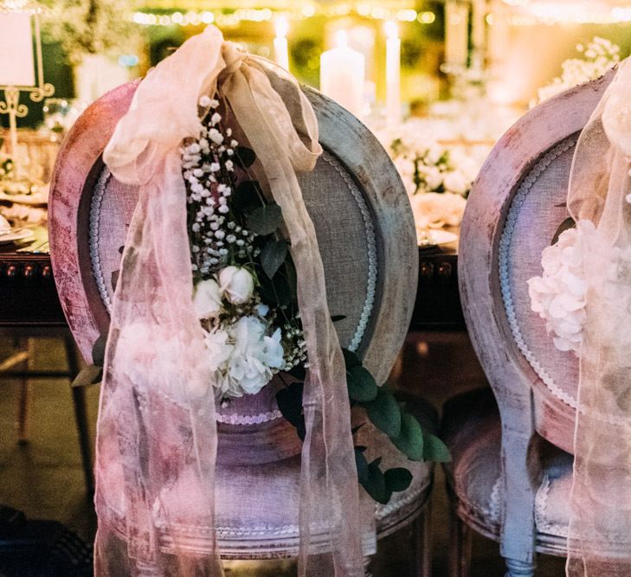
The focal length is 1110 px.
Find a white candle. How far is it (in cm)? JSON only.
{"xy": [393, 74], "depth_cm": 246.6}
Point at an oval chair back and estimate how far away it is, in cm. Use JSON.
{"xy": [504, 298], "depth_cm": 155.5}
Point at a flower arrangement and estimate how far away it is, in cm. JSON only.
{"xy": [267, 301], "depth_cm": 142.9}
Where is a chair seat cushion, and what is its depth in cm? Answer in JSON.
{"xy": [277, 502], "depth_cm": 154.0}
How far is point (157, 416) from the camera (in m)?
1.419
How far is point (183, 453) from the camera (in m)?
1.418
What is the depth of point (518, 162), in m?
1.479
